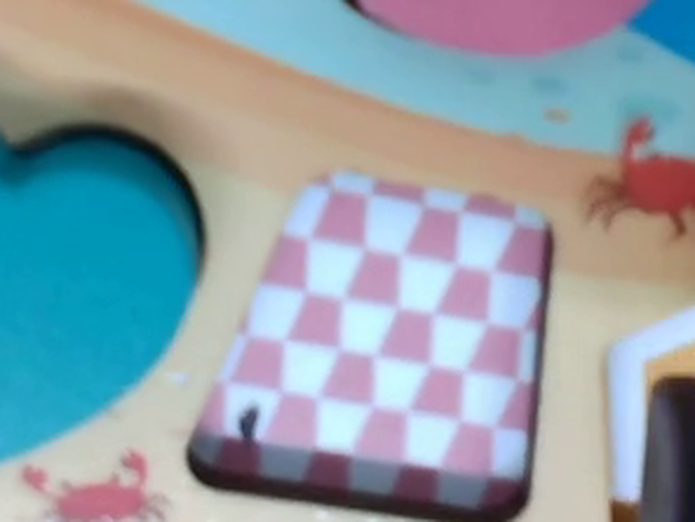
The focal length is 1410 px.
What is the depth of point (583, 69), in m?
0.120
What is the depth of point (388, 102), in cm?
11.9
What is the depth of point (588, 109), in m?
0.121
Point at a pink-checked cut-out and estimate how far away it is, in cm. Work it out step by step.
Location: (379, 379)
Edge pixels: (244, 323), (537, 367)
Size in the image = √((537 - 244)² + (367 - 323)²) = 296 px
Physical size ≈ 2.8 cm
Distance = focal length · physical size / size in the image = 1410 · 2.8 / 296 = 13.3 cm
